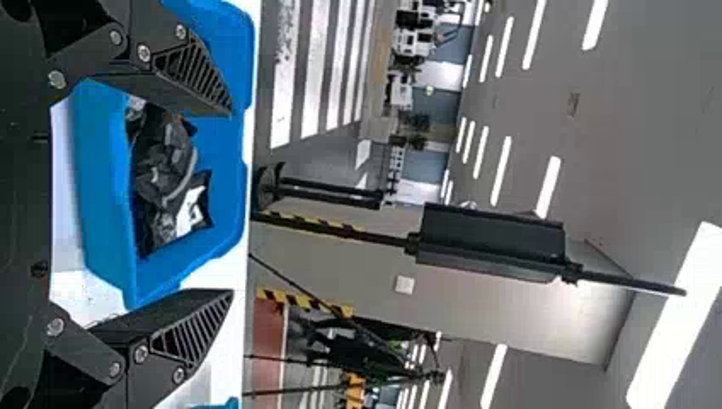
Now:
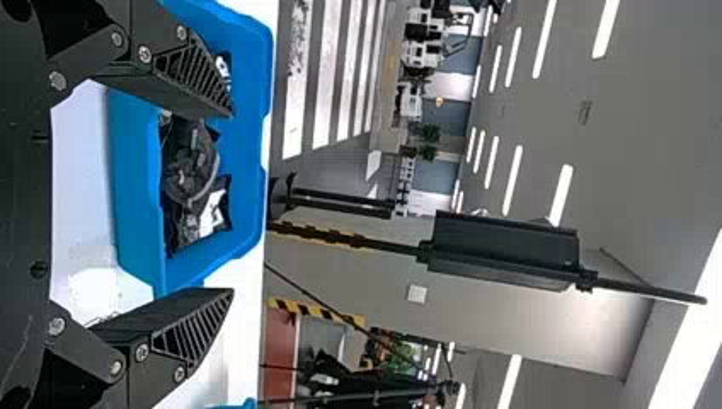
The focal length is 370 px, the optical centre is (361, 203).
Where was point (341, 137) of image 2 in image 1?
[330, 126]
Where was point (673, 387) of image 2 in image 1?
[651, 375]
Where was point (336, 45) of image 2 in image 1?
[325, 31]
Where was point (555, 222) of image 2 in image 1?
[543, 214]
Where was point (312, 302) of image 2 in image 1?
[300, 293]
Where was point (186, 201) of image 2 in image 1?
[160, 200]
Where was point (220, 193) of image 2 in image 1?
[199, 190]
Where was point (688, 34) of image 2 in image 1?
[677, 29]
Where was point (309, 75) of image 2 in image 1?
[297, 64]
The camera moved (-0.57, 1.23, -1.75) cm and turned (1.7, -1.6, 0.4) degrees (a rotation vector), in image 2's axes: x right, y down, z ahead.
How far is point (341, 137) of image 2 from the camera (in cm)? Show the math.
Match in image 1: (330, 126)
Lens distortion: small
Without the rotation = (330, 126) rotated by (-1.7, 1.6, -0.4) degrees = (340, 138)
Parallax in x = 340 - 341 = -1 px, too small to triangulate
Depth ≈ 456.9 cm
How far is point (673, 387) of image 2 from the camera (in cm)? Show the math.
Match in image 1: (651, 375)
Lens distortion: small
Without the rotation = (651, 375) rotated by (-1.7, 1.6, -0.4) degrees = (674, 391)
Parallax in y = 391 - 387 = 4 px, too small to triangulate
Depth ≈ 210.3 cm
